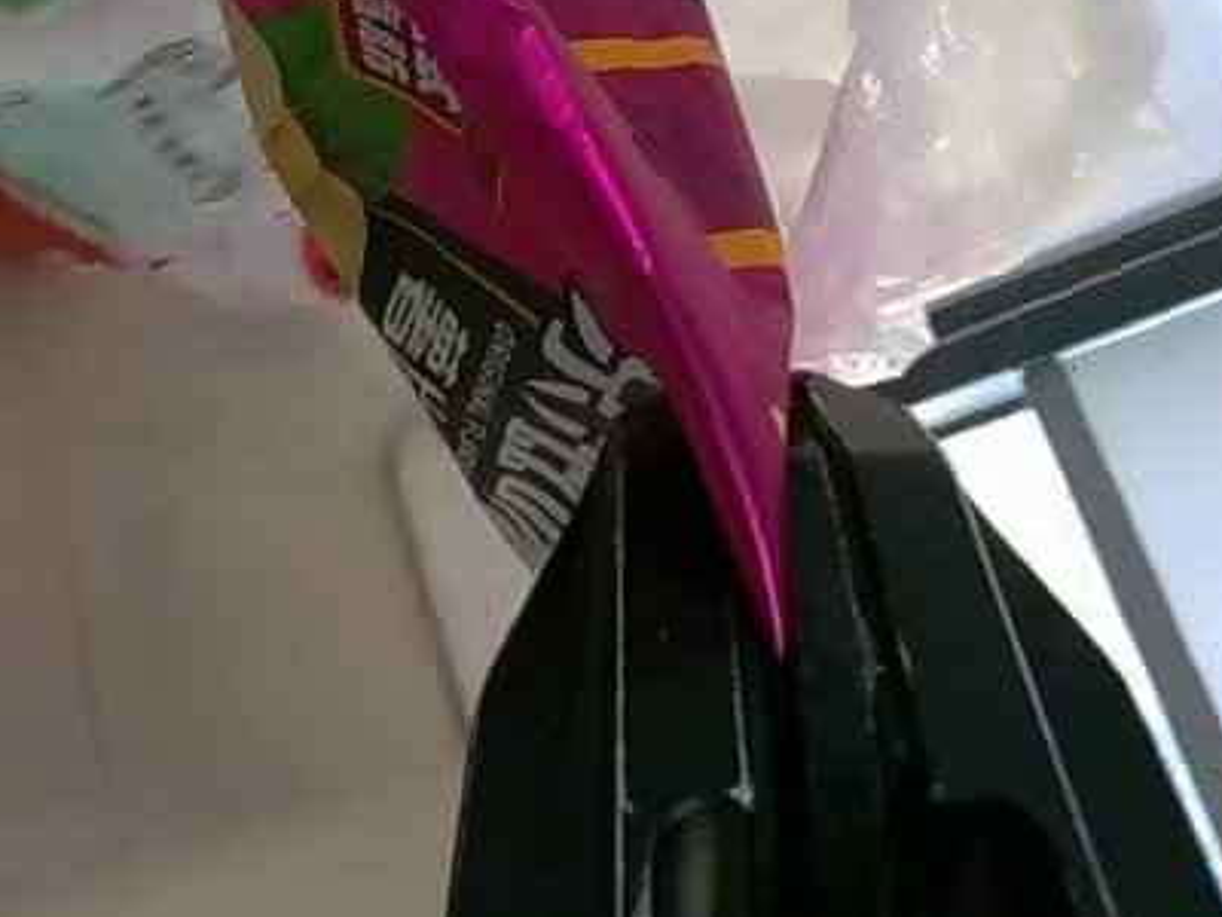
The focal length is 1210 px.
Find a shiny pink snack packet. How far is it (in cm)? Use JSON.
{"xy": [487, 77], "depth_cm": 8.5}
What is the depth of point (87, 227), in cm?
30.6
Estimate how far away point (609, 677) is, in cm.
6.0
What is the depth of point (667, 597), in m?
0.064
